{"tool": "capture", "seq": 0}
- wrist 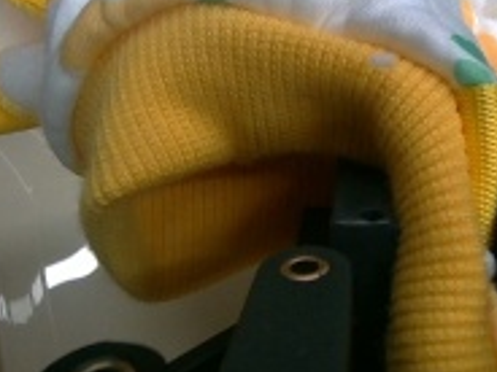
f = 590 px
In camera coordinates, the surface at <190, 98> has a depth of 84 mm.
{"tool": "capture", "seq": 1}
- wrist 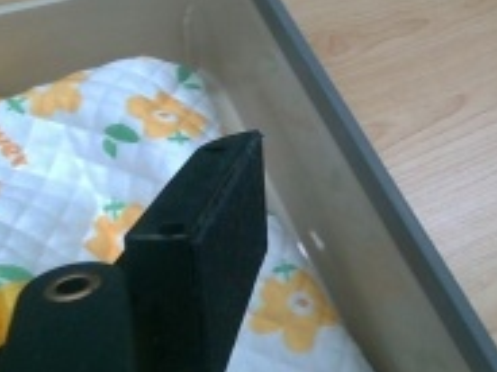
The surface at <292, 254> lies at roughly 215 mm from the camera.
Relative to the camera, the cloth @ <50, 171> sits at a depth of 225 mm.
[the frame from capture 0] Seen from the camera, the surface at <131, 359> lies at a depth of 66 mm.
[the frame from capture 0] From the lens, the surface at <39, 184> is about 237 mm away.
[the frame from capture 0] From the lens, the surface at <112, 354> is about 67 mm away.
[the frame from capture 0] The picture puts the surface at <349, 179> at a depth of 84 mm.
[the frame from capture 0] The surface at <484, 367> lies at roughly 67 mm from the camera.
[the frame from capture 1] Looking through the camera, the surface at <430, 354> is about 167 mm away.
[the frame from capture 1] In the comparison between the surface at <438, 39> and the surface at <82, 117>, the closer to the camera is the surface at <82, 117>.
